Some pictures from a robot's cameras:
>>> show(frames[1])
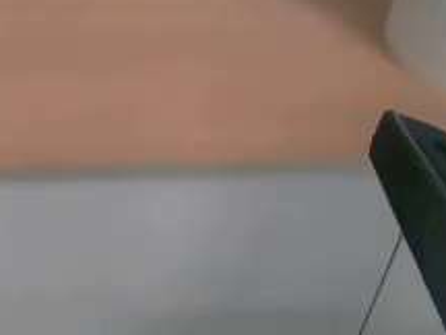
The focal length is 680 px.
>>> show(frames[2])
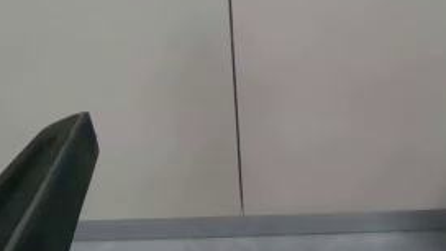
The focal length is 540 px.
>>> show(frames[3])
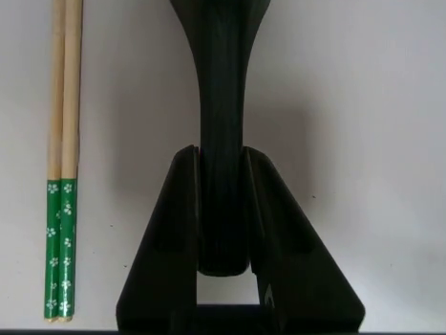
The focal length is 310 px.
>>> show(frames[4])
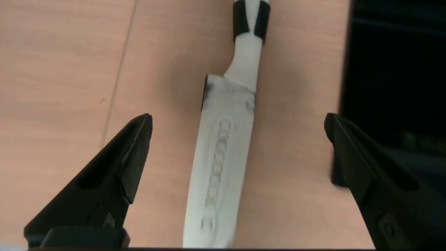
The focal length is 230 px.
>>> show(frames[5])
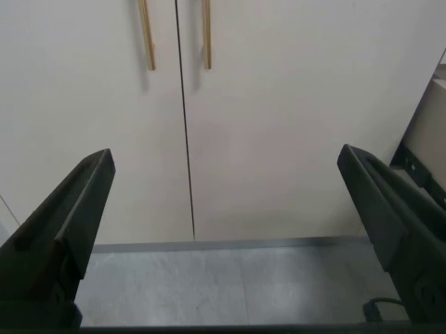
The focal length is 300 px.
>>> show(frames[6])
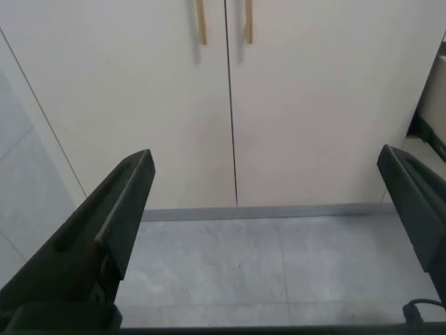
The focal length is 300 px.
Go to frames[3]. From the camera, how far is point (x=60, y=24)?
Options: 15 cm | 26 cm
15 cm
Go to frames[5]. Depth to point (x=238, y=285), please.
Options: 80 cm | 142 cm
80 cm
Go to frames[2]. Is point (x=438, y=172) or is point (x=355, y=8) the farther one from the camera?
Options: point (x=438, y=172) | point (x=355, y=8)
point (x=438, y=172)
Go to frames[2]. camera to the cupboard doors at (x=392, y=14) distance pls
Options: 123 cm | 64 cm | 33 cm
64 cm
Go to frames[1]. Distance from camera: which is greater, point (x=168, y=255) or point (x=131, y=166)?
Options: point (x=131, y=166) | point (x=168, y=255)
point (x=168, y=255)
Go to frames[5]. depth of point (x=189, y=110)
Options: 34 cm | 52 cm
52 cm
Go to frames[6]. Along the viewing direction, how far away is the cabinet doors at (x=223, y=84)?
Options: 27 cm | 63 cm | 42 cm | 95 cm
63 cm
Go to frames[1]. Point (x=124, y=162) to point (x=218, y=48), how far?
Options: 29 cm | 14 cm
14 cm
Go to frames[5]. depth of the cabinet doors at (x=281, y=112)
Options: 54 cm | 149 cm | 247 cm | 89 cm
54 cm
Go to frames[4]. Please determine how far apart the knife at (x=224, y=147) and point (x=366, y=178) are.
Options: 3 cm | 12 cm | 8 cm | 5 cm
12 cm
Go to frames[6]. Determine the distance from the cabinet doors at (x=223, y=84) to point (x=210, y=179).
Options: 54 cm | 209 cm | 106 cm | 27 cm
27 cm
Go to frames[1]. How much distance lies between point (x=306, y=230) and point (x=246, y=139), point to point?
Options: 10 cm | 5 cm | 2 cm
10 cm
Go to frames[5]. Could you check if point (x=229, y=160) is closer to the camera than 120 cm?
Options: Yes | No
Yes
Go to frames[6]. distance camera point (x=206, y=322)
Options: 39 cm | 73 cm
73 cm
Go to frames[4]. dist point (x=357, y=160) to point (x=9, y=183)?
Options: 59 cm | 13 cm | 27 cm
27 cm
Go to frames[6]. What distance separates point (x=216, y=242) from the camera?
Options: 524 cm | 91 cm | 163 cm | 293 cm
91 cm
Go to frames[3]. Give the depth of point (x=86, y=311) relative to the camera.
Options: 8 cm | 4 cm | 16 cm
16 cm
